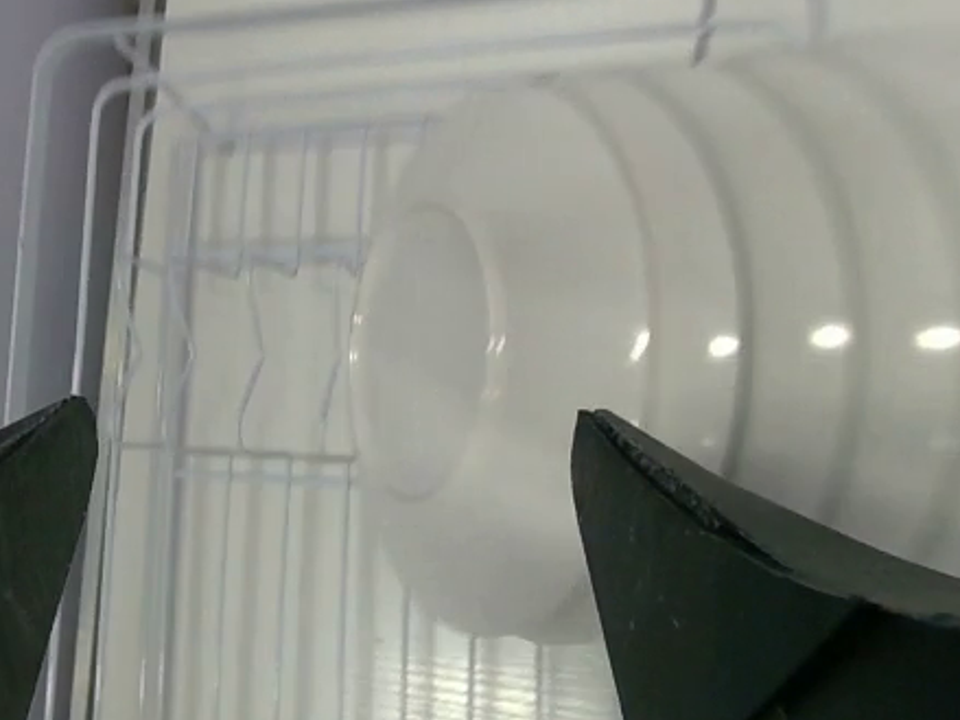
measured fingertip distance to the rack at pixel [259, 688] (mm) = 320
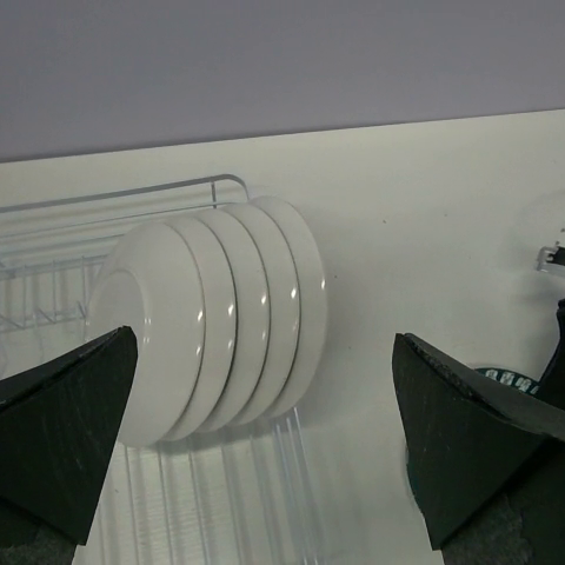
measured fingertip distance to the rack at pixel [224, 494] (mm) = 363
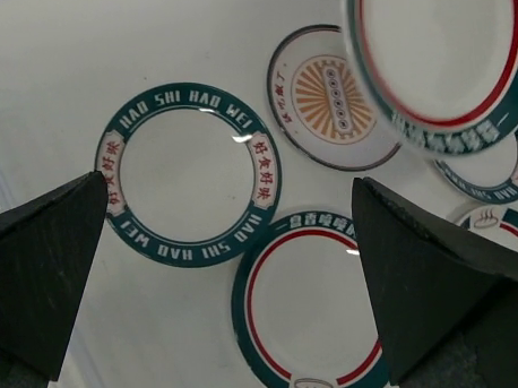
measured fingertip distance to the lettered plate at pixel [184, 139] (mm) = 352
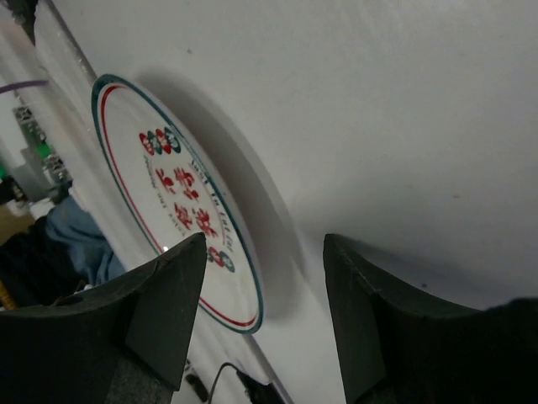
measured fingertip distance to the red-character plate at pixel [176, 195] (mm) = 132
